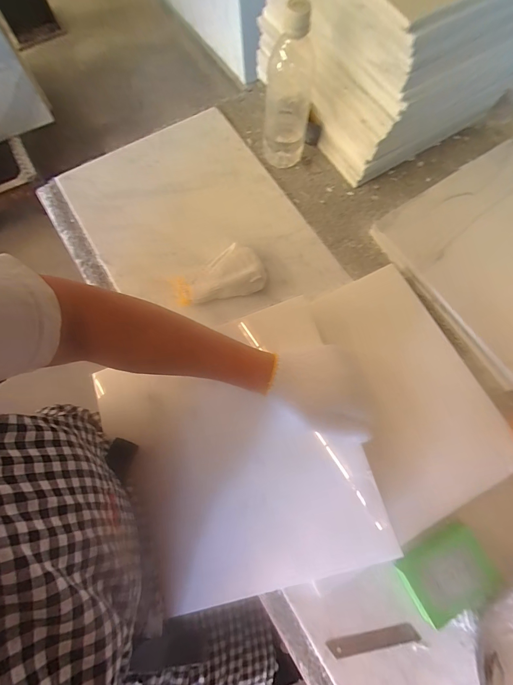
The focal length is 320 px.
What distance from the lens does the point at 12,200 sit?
4.112 ft

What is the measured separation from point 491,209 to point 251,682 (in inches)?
29.22

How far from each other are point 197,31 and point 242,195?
1.349 meters

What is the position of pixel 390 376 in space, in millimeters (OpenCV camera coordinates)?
(184, 47, 446)

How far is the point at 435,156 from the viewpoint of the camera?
1.793 feet

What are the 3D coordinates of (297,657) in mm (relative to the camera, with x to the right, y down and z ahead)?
(46, 354, 365)

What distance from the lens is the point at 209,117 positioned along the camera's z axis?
1.818ft

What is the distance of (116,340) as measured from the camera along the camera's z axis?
32.4 centimetres

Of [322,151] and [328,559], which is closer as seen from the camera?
[328,559]

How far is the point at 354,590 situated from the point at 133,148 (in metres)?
0.682

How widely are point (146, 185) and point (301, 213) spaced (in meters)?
0.255

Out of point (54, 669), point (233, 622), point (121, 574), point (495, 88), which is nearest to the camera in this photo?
point (54, 669)

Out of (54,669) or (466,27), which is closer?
(54,669)

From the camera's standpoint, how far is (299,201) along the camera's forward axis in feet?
1.723

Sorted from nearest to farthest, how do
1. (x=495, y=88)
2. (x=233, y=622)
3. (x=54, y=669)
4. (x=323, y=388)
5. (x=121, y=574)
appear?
(x=54, y=669) < (x=121, y=574) < (x=323, y=388) < (x=233, y=622) < (x=495, y=88)

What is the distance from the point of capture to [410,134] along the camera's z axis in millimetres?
479

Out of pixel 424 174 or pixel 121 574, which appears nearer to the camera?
pixel 121 574

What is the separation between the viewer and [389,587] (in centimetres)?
36.6

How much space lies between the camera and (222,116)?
1.823 feet

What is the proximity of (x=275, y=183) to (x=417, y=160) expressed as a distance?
0.247m

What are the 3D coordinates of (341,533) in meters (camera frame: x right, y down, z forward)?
(0.092, 0.206, 0.351)

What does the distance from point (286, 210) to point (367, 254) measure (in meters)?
0.144

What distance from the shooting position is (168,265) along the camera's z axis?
478mm
